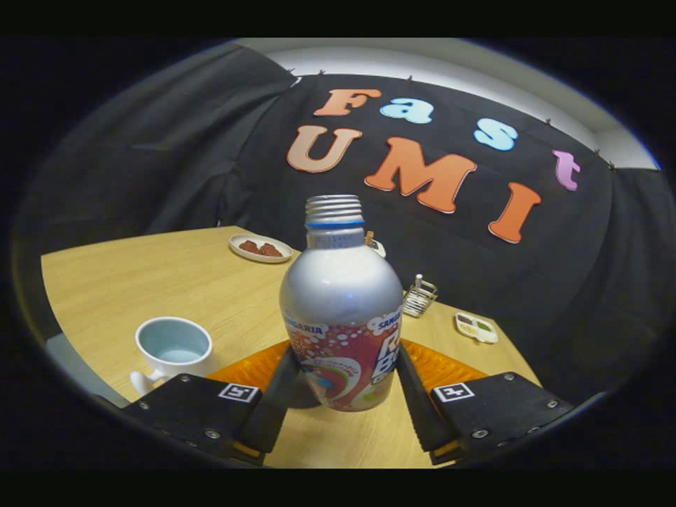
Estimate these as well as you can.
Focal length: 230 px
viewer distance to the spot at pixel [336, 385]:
11 centimeters
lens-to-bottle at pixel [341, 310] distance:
10 centimeters
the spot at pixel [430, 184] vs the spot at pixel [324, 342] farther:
the spot at pixel [430, 184]
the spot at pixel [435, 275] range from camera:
85 centimeters
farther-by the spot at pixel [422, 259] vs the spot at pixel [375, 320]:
76 centimeters
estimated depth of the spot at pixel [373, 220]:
92 centimeters
